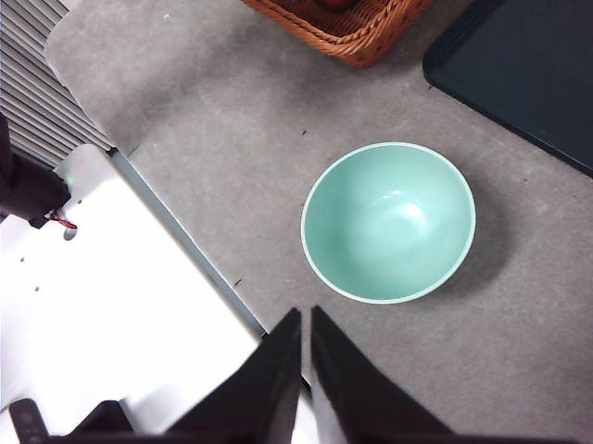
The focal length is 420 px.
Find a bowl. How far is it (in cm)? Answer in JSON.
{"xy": [387, 221], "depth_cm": 34.4}
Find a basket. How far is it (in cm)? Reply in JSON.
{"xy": [359, 34], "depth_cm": 34.5}
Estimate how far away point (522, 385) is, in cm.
27.2
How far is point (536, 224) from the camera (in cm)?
30.4
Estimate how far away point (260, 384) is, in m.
0.08
